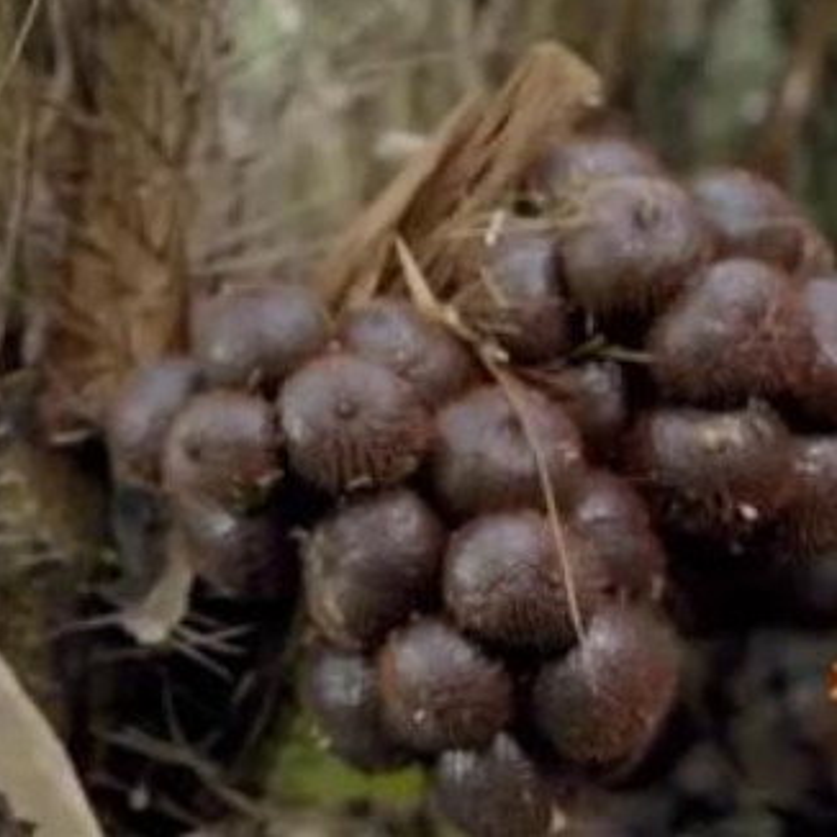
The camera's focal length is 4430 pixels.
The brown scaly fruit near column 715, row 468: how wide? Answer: approx. 6cm
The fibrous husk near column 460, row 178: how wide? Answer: approx. 4cm
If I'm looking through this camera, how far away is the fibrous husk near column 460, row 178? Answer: approx. 170cm
